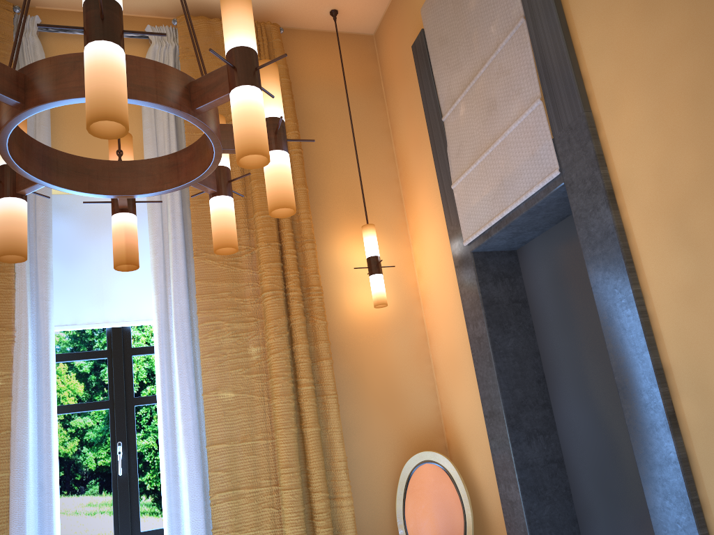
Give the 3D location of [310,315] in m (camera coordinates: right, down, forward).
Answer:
(-0.28, 0.21, 3.70)

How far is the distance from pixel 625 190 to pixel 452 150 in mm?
1340

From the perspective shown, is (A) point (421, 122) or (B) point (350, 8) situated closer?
(A) point (421, 122)

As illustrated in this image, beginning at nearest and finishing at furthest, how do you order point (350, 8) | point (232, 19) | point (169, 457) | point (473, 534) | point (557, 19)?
point (232, 19) < point (557, 19) < point (169, 457) < point (473, 534) < point (350, 8)

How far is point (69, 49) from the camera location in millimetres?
3915

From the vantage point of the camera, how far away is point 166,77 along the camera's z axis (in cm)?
166

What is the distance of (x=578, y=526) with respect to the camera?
3096mm

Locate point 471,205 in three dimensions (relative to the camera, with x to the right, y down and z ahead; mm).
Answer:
(616, -404, 3340)

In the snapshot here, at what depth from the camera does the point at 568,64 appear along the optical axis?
255cm

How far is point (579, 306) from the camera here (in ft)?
9.85

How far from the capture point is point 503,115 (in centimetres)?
301

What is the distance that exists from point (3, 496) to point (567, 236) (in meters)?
3.02

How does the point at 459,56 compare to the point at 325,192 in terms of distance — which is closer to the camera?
the point at 459,56

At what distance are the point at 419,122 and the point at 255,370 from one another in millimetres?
1898

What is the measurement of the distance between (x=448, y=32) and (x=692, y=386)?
236 centimetres

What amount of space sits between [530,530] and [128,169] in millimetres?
2454

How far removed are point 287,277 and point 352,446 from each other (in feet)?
3.56

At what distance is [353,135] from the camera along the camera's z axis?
4.11 metres

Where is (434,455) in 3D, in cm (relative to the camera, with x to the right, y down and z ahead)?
(45, 102, 361)

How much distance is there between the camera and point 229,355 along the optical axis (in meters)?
3.49

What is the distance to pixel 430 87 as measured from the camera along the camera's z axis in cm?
375

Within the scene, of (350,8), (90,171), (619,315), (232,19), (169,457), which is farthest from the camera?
(350,8)

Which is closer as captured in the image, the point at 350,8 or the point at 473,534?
the point at 473,534
